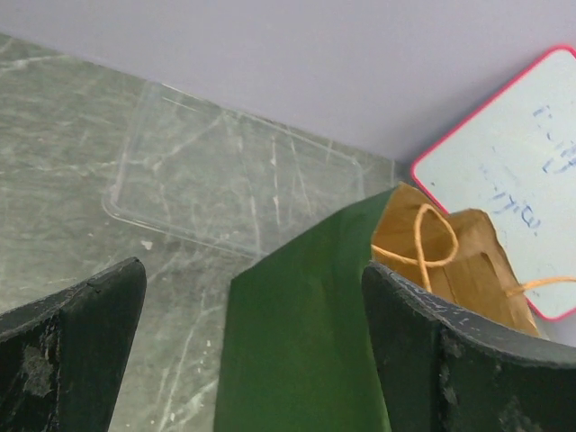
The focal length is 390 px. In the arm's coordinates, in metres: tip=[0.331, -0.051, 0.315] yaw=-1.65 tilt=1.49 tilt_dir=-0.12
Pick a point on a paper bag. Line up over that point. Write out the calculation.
Paper bag: at (471, 281)
Going straight down, the gripper lands at: (119, 391)
Error right in the picture: about 0.219 m
Error up in the picture: about 0.063 m
Picture right, in the arm's axes = (cos(yaw), sin(yaw)) = (cos(-1.65), sin(-1.65)) = (-0.079, -0.997)
Picture up, in the arm's axes = (-sin(yaw), cos(yaw)) = (0.997, -0.079)
Move = error right * picture right + error up * picture up = 0.219 * (-0.079, -0.997) + 0.063 * (0.997, -0.079) = (0.046, -0.223) m
New position = tip + move = (0.331, -0.051) + (0.046, -0.223) = (0.377, -0.274) m
Length of the move = sqrt(0.046^2 + (-0.223)^2) = 0.228 m
Lined up before the move (within 0.02 m)? 0.228 >= 0.02, so no
